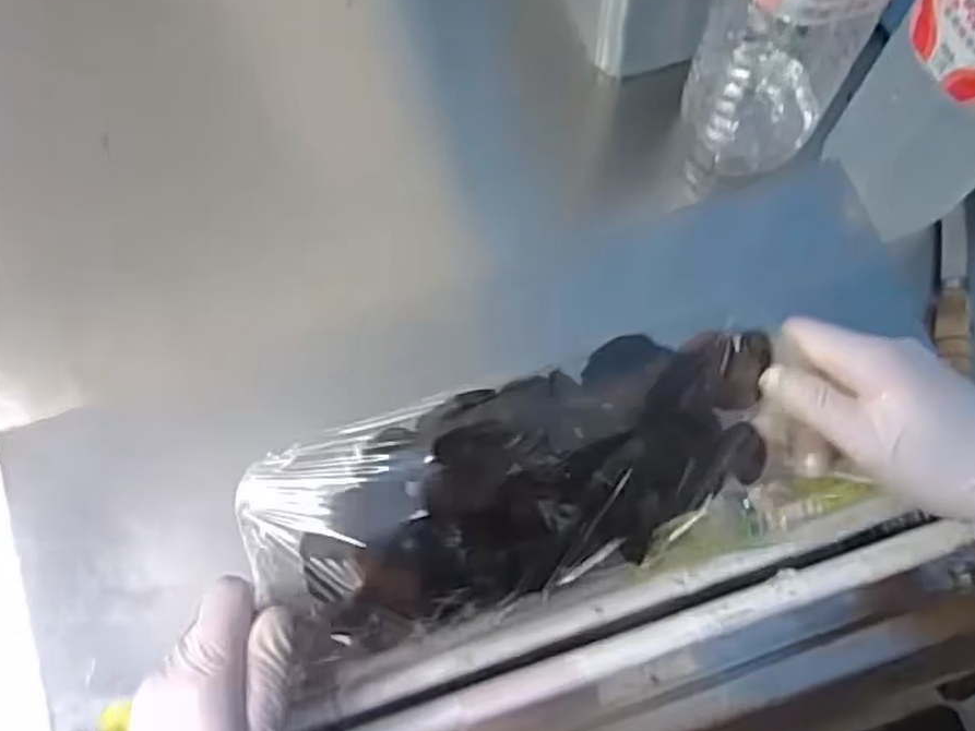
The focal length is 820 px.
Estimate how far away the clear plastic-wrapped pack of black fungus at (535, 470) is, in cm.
36.4
